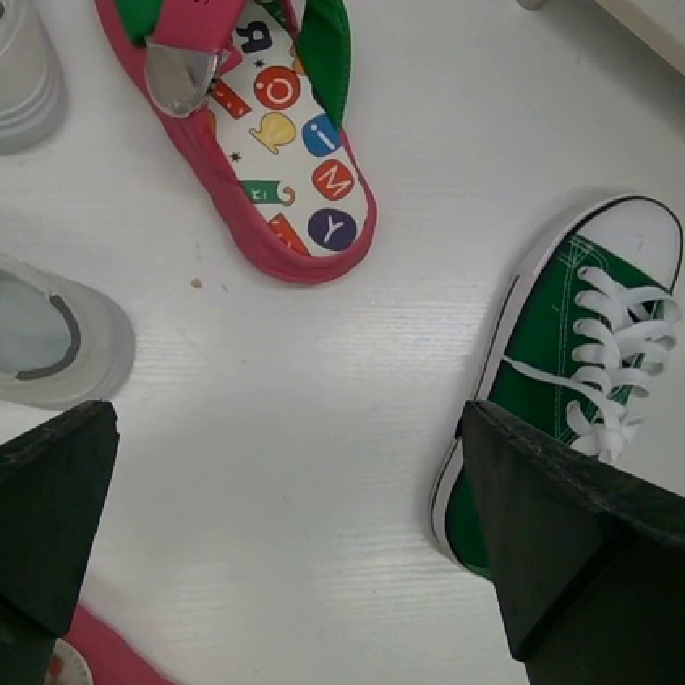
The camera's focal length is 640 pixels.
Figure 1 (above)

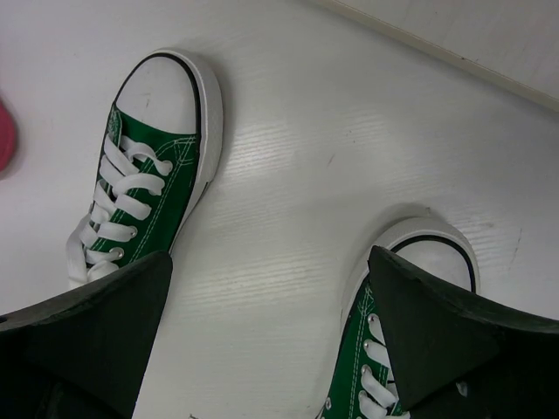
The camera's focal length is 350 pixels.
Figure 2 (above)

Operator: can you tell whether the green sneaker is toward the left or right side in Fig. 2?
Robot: Left
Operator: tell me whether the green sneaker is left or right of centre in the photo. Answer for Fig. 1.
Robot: Right
